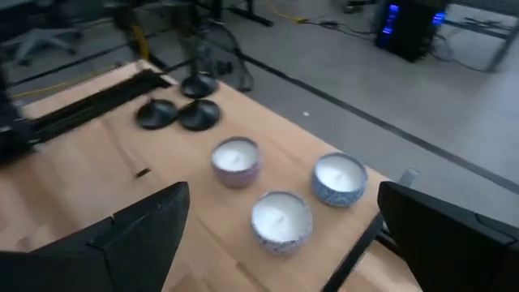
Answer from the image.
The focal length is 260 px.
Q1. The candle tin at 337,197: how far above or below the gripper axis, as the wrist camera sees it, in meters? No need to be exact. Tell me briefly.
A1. About 0.09 m down.

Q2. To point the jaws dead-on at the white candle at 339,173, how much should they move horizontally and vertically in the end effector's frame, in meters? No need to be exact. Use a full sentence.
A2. Move the gripper 0.07 m to the right and 0.08 m down.

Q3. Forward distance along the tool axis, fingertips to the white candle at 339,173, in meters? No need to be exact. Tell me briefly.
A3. Still 0.17 m.

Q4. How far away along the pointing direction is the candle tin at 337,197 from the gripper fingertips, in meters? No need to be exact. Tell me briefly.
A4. Close to 0.15 m.

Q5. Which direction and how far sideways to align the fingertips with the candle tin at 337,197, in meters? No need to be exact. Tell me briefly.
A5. 0.07 m to the right, approximately.

